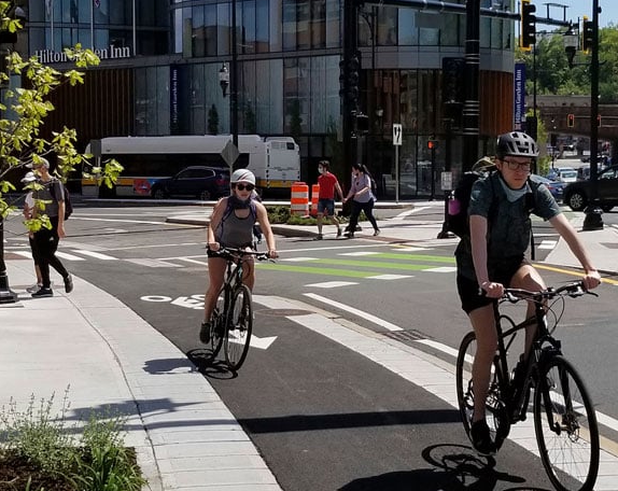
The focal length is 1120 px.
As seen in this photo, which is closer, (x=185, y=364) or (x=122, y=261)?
(x=185, y=364)

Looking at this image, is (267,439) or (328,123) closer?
(267,439)

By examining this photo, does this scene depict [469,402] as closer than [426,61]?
Yes

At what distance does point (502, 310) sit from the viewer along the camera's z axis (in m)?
13.1

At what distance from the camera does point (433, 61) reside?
60.2 metres

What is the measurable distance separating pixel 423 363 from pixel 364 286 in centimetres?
647

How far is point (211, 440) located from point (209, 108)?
61542mm

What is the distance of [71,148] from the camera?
5.39 m

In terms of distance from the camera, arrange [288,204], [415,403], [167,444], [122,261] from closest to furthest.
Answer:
[167,444]
[415,403]
[122,261]
[288,204]

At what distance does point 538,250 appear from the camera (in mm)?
22817

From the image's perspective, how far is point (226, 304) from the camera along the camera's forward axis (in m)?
9.81

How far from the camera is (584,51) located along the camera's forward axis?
34.2 m

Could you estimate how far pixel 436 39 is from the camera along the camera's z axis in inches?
2365

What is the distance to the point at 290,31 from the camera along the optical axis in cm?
6320

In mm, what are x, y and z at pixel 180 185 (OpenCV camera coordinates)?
(-6290, -2922, 55000)

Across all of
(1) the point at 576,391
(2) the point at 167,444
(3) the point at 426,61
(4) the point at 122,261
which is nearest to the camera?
(1) the point at 576,391

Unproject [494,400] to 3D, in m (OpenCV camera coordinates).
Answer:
(1.10, 0.91, 6.60)

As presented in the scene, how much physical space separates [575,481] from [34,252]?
34.6ft

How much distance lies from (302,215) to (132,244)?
7924 mm

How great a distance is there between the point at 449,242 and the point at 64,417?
19.1 metres

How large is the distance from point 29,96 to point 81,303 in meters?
9.47

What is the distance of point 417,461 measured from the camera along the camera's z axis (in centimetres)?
663

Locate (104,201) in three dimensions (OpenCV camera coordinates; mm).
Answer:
(-10061, -2150, 55552)
